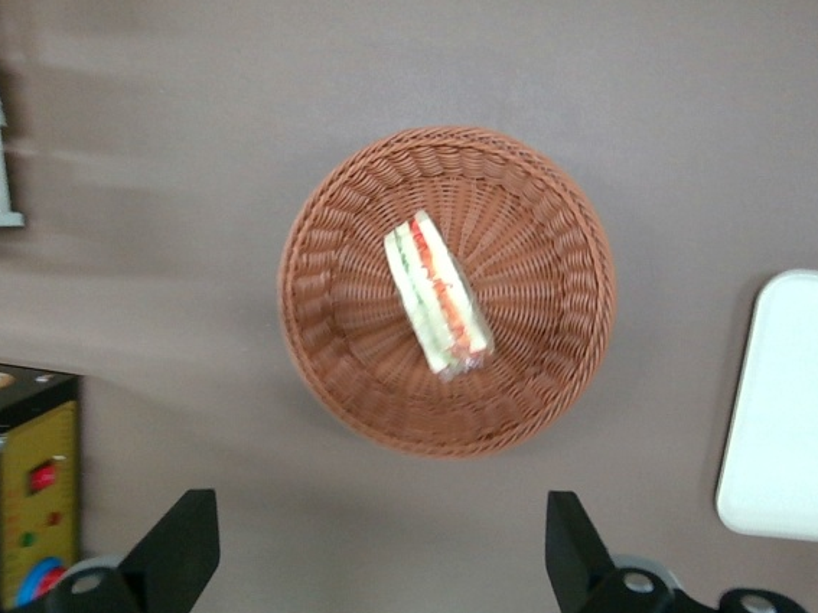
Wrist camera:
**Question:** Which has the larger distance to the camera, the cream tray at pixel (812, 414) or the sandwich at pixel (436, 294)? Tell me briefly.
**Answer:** Looks like the cream tray.

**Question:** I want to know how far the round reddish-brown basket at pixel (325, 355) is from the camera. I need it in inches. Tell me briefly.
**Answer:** Approximately 20.8 inches.

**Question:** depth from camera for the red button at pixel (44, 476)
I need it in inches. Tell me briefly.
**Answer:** Close to 21.1 inches.

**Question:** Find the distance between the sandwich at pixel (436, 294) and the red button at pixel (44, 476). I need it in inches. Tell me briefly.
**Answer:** About 16.7 inches apart.

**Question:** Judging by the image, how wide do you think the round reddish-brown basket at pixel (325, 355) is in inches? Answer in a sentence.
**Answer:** I'd estimate 11.5 inches.

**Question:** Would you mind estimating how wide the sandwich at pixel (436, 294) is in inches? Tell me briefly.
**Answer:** 2.1 inches wide.

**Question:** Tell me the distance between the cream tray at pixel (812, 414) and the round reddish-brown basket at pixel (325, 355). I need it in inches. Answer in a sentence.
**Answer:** My estimate is 18.8 inches.

